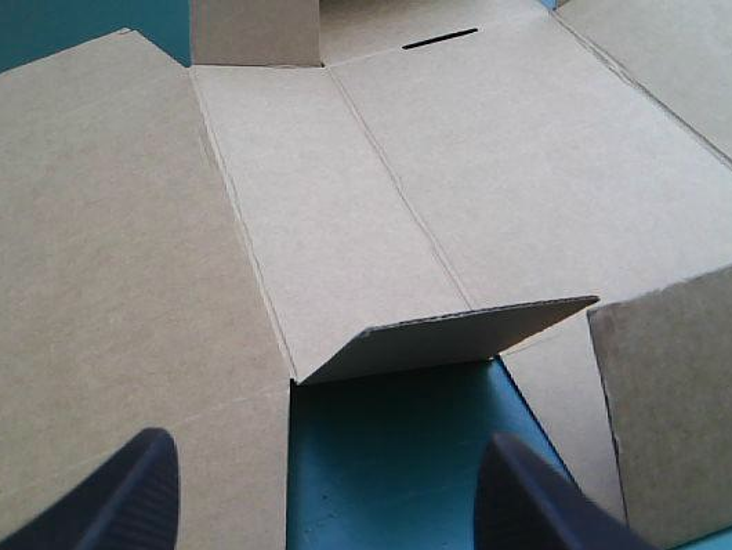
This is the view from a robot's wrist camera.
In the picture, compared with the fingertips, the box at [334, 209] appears higher.
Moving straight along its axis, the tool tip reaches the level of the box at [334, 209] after 11 in.
